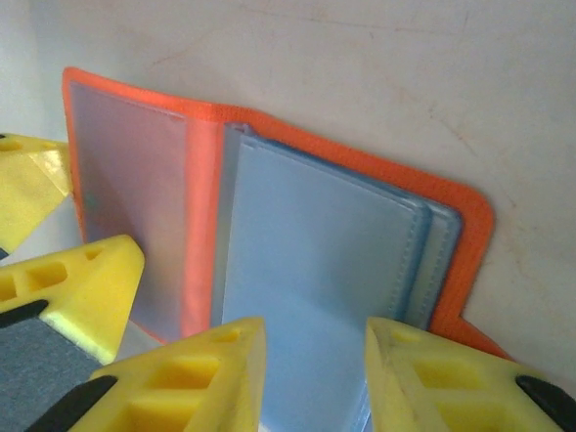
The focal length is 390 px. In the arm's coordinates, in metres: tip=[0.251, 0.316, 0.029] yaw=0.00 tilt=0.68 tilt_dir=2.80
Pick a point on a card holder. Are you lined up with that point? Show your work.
Card holder: pixel (327, 241)
Spot straight below the gripper: (340, 316)
Error right in the image: about -0.004 m
Error up in the image: about 0.020 m
Image right, in the arm's axes = (cos(yaw), sin(yaw)) = (cos(0.00), sin(0.00)) = (1.000, 0.000)
Image up, in the arm's axes = (-sin(yaw), cos(yaw)) = (0.000, 1.000)
Move = error right * image right + error up * image up = -0.004 * (1.000, 0.000) + 0.020 * (0.000, 1.000) = (-0.004, 0.020) m
Target = tip + move = (0.251, 0.316) + (-0.004, 0.020) = (0.247, 0.336) m
Distance to move = sqrt((-0.004)^2 + 0.020^2) = 0.02040 m
Lined up (within 0.02 m)? 0.02040 >= 0.02, so no
